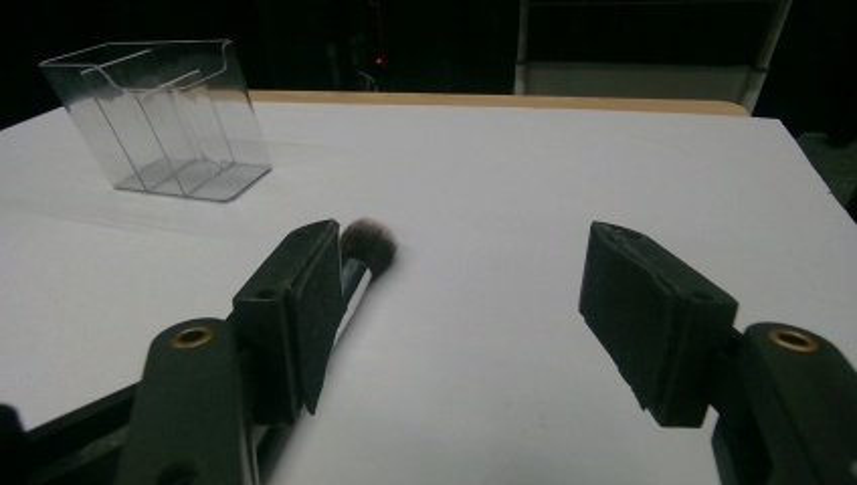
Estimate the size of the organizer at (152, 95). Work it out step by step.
Physical size ≈ 12.6 cm
Edge pixels: (132, 43), (180, 196)
Size in pixels = √((180 - 132)² + (196 - 43)²) = 160 px
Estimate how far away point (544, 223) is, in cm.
27.0
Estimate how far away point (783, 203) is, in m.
0.262
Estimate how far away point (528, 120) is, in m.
0.400
